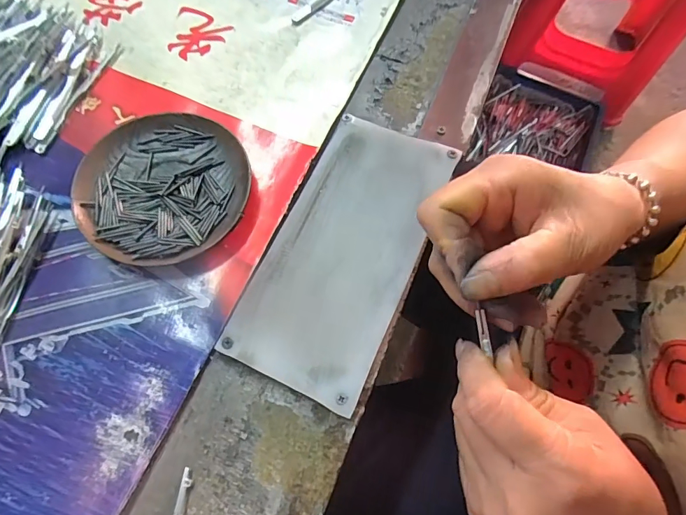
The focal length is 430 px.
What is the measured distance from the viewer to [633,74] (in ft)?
3.100

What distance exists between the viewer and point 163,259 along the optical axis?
0.278m

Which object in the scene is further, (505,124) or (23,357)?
(505,124)

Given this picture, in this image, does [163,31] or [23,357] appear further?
[163,31]

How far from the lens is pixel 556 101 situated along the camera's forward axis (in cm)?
111.6

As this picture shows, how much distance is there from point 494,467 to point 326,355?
113 millimetres

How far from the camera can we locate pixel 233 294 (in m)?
0.282

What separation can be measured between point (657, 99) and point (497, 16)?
1167mm

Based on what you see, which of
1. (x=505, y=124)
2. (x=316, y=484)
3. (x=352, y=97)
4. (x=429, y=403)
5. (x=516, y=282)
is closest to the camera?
(x=516, y=282)

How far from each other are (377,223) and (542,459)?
171mm

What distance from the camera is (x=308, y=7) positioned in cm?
37.5

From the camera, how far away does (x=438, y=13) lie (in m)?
0.375

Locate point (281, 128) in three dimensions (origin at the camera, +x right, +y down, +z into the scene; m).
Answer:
(-0.047, -0.100, 0.332)

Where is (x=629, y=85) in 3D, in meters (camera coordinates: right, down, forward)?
(0.648, -0.388, 0.972)

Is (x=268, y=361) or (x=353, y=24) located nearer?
(x=268, y=361)

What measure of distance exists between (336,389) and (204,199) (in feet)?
0.516

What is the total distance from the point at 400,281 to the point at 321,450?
114 millimetres

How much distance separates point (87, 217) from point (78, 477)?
0.160 m

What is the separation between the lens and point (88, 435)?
0.836 ft

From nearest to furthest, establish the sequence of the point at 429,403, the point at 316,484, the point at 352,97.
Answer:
the point at 316,484
the point at 352,97
the point at 429,403

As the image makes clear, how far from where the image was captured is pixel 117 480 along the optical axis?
0.807ft

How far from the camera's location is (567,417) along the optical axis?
0.199m

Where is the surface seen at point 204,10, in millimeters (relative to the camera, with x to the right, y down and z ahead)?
(-120, -215, 373)
